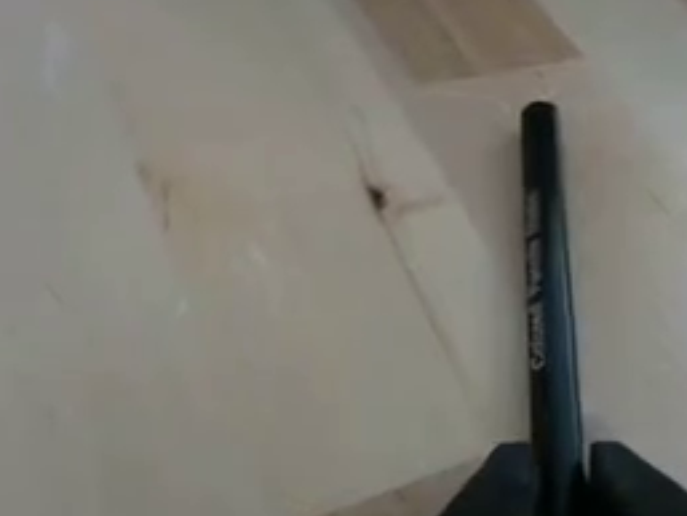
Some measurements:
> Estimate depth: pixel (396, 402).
It's 9.2 cm away.
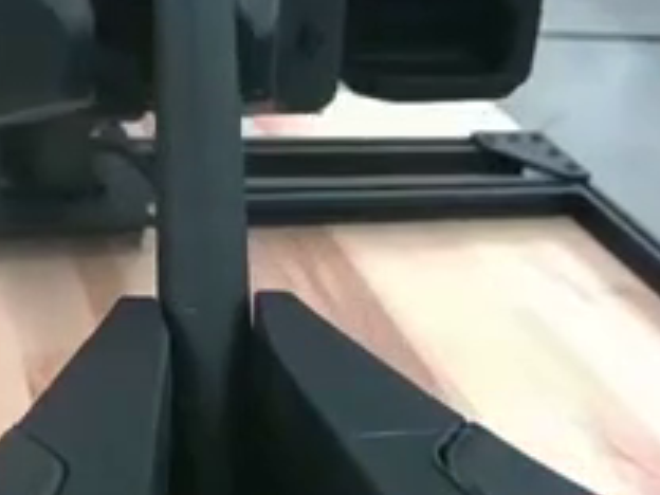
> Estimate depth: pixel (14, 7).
It's 15.6 cm away.
